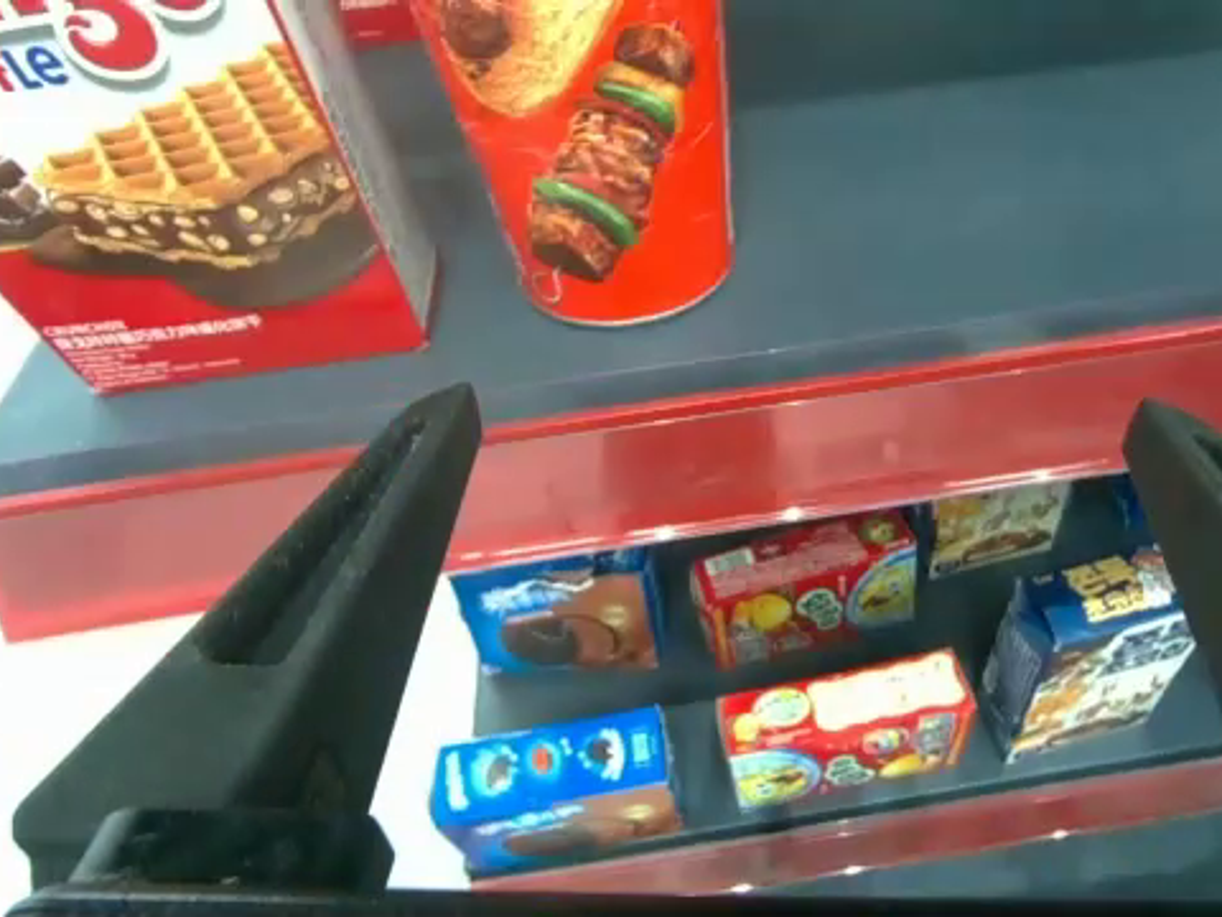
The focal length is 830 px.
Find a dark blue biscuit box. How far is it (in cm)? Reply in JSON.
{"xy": [563, 612], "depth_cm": 55.8}
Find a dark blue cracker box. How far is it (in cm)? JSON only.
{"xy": [551, 793], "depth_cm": 46.6}
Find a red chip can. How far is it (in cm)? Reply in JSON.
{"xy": [579, 77], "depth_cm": 18.7}
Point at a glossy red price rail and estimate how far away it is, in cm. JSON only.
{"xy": [110, 551], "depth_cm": 20.8}
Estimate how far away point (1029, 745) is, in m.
0.535
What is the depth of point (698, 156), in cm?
21.0
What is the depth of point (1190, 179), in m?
0.262
